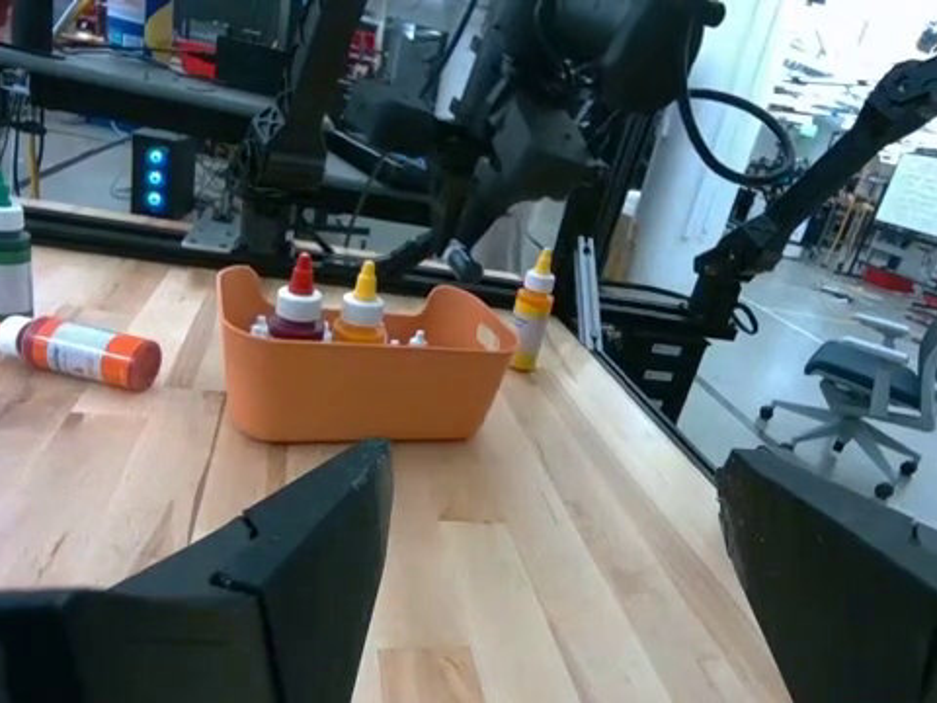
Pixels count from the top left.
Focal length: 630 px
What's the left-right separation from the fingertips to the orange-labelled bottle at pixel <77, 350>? Roughly 30.3 centimetres to the left for the orange-labelled bottle at pixel <77, 350>.
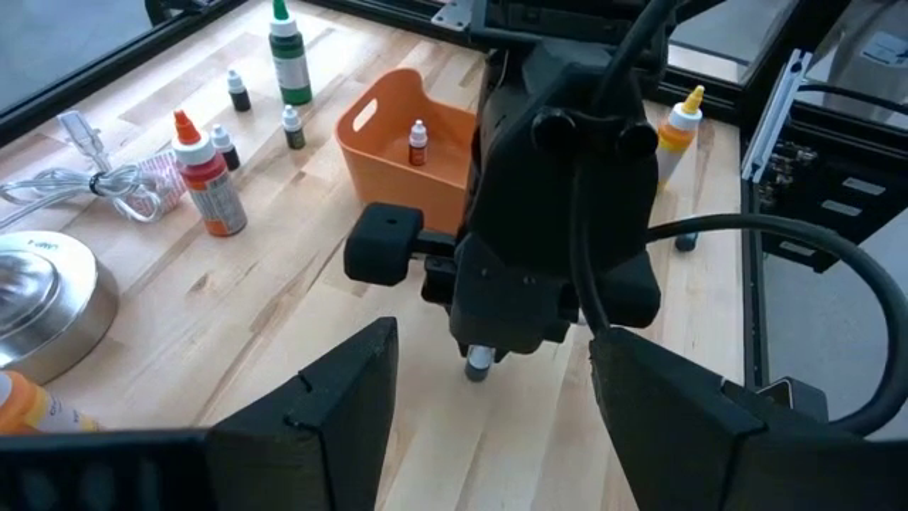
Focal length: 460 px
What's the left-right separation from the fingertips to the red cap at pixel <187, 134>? Roughly 21.3 centimetres to the left for the red cap at pixel <187, 134>.
